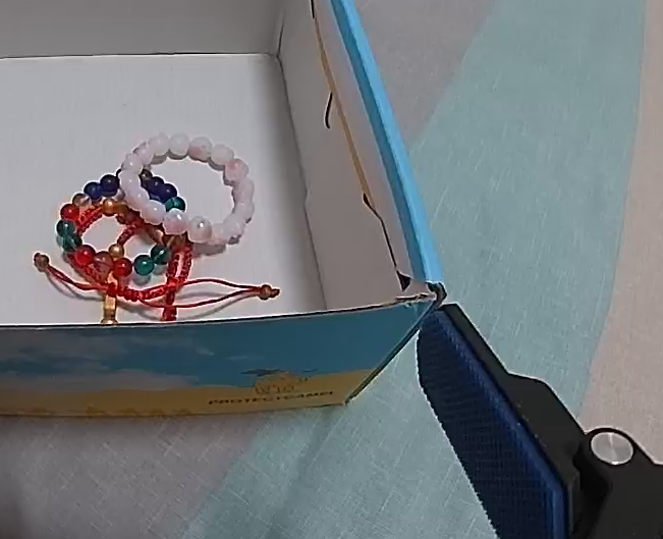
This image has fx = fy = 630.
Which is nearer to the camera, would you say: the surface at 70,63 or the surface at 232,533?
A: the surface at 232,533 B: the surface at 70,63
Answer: A
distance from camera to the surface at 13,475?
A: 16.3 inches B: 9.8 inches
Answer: B
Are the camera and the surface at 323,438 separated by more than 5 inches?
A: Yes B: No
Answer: A
